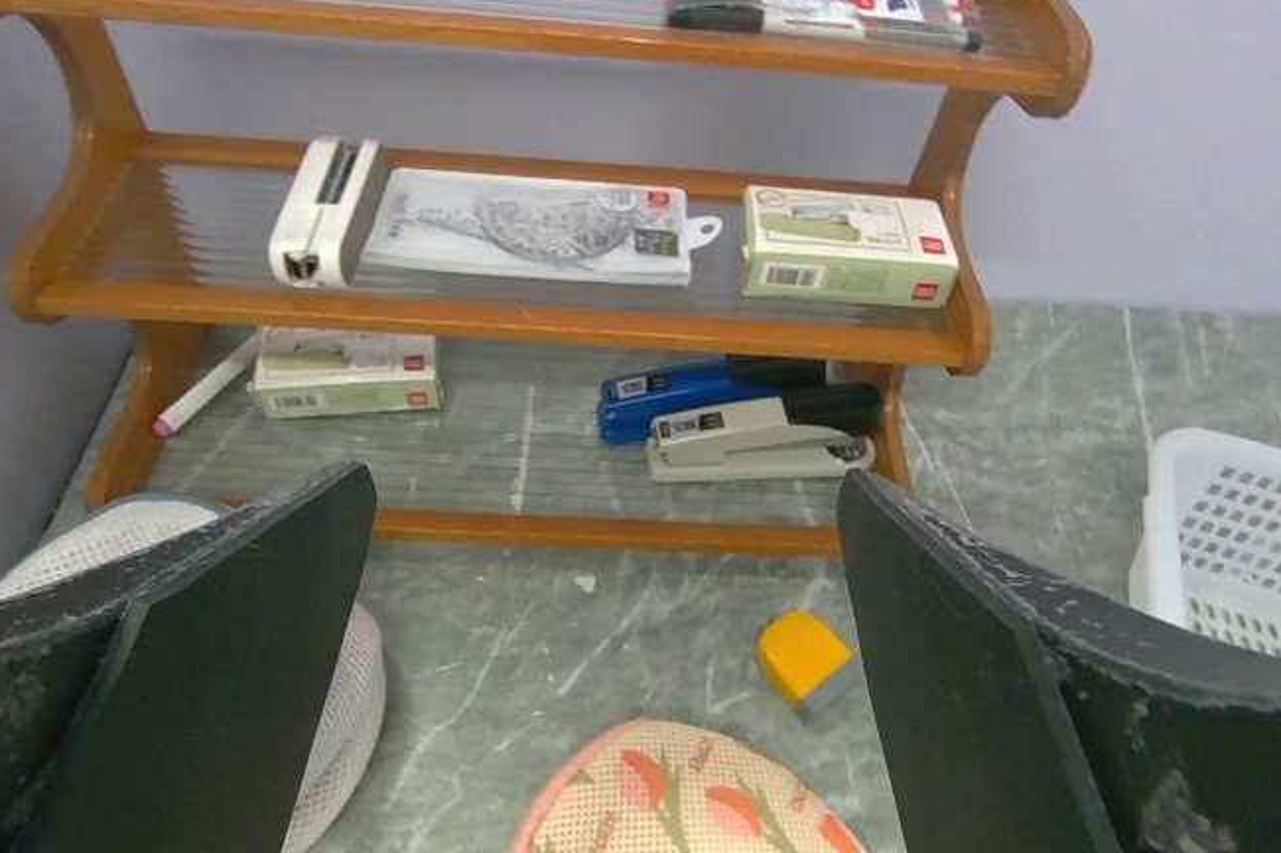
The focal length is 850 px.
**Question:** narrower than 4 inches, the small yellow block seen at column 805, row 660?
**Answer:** yes

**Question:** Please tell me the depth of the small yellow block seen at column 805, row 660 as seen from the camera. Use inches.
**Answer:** 18.6 inches

